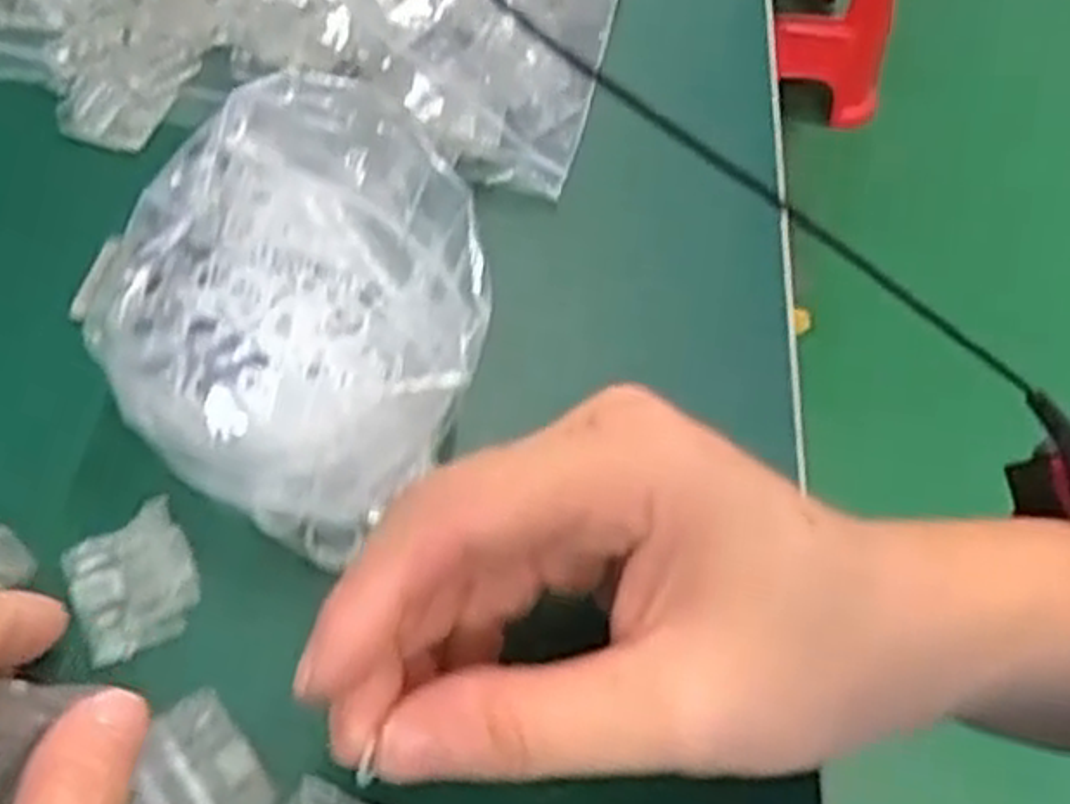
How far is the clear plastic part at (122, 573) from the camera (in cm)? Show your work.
Endpoints: (72, 612), (194, 555)
Real size ≈ 3.0 cm
Apparent size = sqrt((194 - 72)^2 + (612 - 555)^2) = 135 px
Focal length ≈ 1220 px
Depth = focal length * real size / apparent size = 1220 * 3.0 / 135 = 27.1 cm
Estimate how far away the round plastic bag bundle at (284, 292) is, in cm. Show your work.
Endpoints: (441, 155), (162, 461)
Real size ≈ 10.0 cm
Apparent size = sqrt((441 - 162)^2 + (461 - 155)^2) = 414 px
Depth = focal length * real size / apparent size = 1220 * 10.0 / 414 = 29.5 cm
